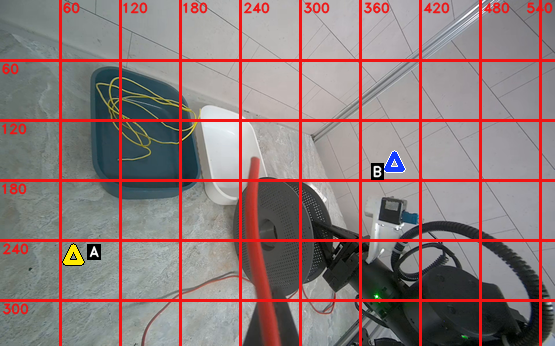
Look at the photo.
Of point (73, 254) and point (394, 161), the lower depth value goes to point (73, 254).
